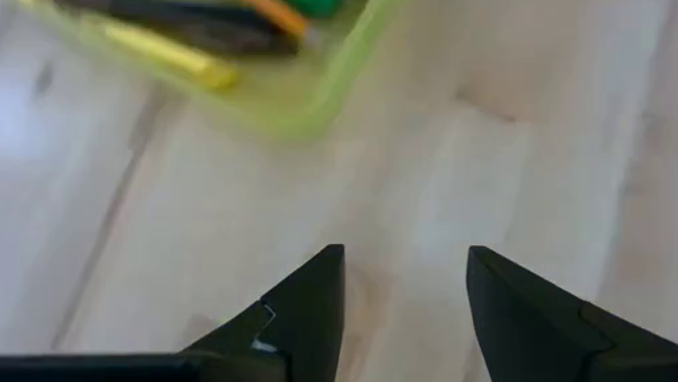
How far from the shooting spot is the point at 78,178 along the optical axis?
9.27 inches

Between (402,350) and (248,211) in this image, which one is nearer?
(402,350)

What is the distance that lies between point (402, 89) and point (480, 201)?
0.070 metres

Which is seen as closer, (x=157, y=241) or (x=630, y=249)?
(x=630, y=249)

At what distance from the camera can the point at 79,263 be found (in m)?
0.226

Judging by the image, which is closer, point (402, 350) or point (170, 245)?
point (402, 350)

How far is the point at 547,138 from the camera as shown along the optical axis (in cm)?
21.0

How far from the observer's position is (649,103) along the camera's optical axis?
0.208 m

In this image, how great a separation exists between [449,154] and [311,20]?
105 mm

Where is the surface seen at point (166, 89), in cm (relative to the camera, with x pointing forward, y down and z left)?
(24.1, -5.5, 9.3)

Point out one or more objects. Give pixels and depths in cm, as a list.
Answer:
- yellow pencil (169, 52): 23.0 cm

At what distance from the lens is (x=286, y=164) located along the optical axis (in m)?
0.224

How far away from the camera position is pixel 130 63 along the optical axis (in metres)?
0.246

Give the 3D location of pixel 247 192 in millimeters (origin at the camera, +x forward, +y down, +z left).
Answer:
(223, 1, 46)

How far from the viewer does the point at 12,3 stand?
0.865 ft

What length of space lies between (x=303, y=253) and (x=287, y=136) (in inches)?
2.42

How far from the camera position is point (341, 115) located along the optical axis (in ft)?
0.741

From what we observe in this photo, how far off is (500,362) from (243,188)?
0.166m
